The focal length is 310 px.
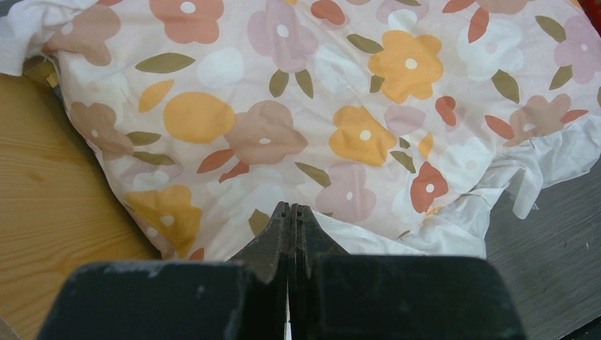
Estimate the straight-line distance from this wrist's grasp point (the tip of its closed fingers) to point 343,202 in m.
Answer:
0.12

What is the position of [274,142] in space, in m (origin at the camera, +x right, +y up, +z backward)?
(-0.022, 0.024, -0.260)

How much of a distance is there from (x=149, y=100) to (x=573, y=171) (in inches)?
17.75

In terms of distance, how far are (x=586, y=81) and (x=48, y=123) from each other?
504mm

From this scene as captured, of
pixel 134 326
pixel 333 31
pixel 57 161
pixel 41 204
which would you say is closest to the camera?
pixel 134 326

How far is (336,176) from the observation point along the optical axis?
263 millimetres

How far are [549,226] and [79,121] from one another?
0.59m

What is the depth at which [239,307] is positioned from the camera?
0.03 metres

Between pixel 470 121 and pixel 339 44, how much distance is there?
155 millimetres

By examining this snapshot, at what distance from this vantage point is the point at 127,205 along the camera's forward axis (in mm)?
258

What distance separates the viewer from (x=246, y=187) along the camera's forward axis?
254mm

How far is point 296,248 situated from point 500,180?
1.030 feet

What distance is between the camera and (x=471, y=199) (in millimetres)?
320

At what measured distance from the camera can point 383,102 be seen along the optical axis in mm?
303

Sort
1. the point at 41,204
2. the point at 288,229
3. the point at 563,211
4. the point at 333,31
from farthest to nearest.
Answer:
the point at 563,211
the point at 333,31
the point at 41,204
the point at 288,229

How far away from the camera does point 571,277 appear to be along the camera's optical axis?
436 millimetres

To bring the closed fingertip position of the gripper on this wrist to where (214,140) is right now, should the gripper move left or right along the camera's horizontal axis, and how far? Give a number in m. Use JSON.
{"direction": "left", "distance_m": 0.067}

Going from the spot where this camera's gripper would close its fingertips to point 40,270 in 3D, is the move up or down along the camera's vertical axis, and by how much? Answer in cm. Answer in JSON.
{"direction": "down", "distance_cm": 3.4}

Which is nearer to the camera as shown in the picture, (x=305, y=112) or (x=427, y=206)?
(x=305, y=112)

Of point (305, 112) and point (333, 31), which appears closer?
point (305, 112)

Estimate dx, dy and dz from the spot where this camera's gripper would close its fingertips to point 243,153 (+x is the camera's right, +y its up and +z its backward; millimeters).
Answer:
(-45, 33, -110)

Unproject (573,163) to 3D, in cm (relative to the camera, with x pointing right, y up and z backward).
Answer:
(30.8, 0.8, -34.3)

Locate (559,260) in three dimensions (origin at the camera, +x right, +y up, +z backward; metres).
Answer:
(0.373, -0.129, -0.436)

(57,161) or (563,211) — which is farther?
(563,211)

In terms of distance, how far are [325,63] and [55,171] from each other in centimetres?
23.6

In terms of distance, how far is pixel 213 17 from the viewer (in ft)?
0.80

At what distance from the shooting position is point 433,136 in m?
0.31
